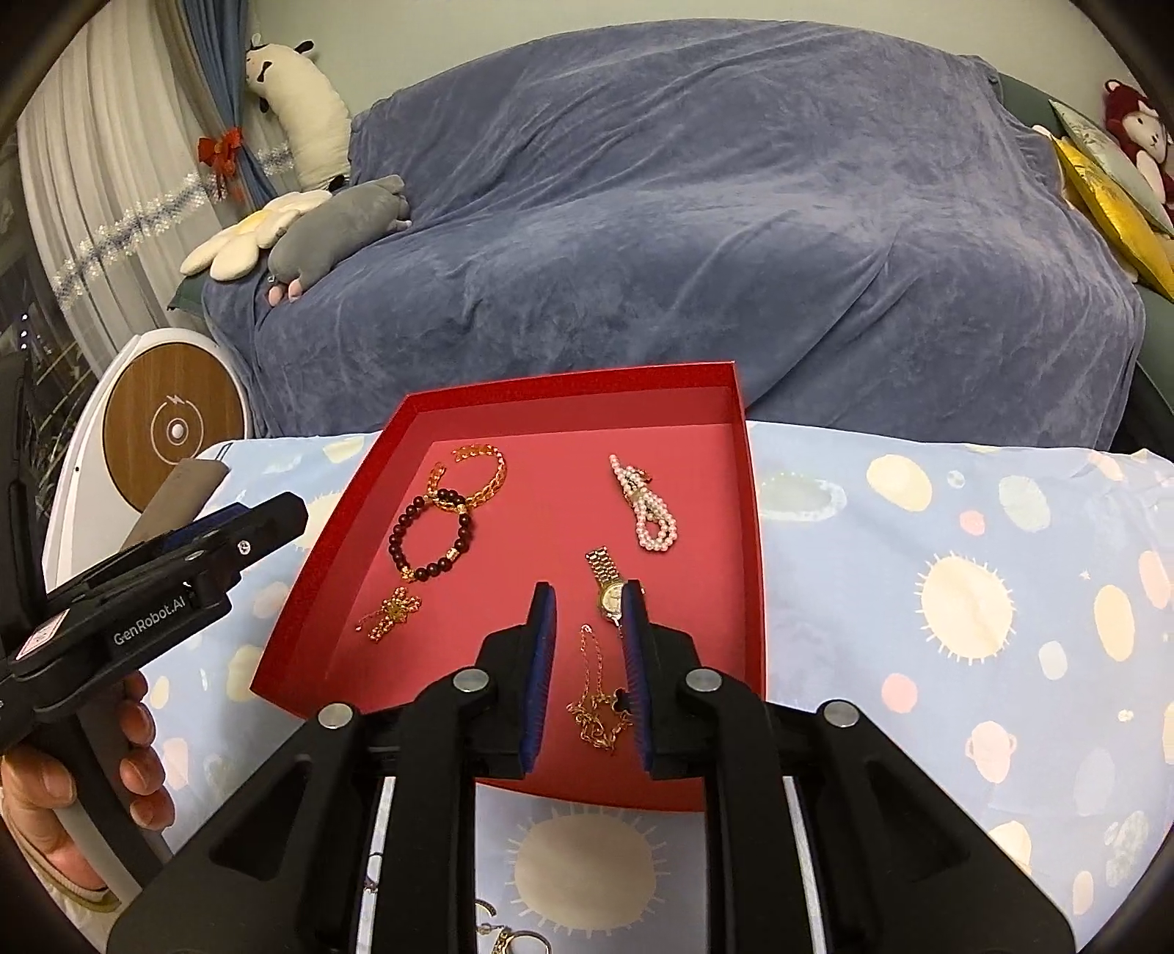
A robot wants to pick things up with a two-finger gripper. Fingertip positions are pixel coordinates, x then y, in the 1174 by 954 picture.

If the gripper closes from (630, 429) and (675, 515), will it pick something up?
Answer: No

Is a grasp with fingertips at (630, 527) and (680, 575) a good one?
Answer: No

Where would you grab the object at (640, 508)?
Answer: [[613, 520], [679, 499]]

